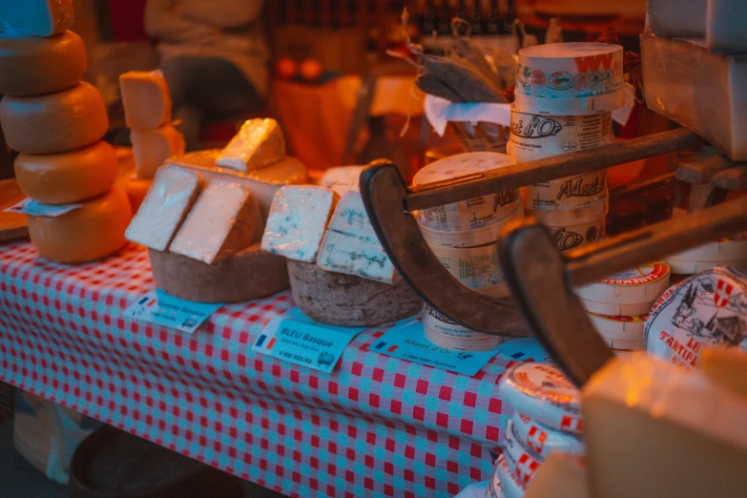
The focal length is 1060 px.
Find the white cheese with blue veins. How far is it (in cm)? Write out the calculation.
Position in the image: (354, 244)
Edge pixels: (337, 204), (372, 280)
Apparent span = sqrt((372 - 337)^2 + (280 - 204)^2) = 84 px
Actual span ≈ 9.9 cm
Distance from the camera = focal length * actual span / apparent span = 1060 * 9.9 / 84 = 124.9 cm
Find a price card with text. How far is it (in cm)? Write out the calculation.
Position in the image: (304, 341)
Edge pixels: (258, 337), (348, 343)
Apparent span = sqrt((348 - 258)^2 + (343 - 337)^2) = 90 px
Actual span ≈ 11.1 cm
Distance from the camera = focal length * actual span / apparent span = 1060 * 11.1 / 90 = 130.7 cm
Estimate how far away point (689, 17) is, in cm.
110.6
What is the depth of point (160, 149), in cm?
161.6
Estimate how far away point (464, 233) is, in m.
1.168
